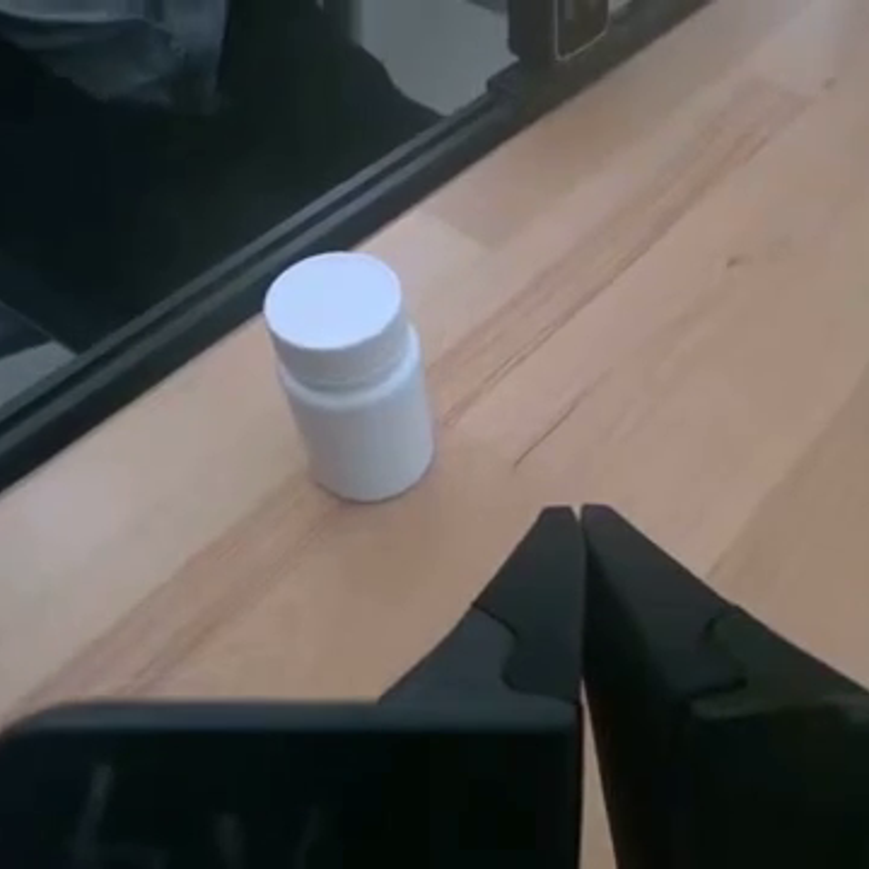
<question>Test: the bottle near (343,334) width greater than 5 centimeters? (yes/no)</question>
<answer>No.</answer>
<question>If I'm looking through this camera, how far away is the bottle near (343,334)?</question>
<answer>18.9 centimeters.</answer>
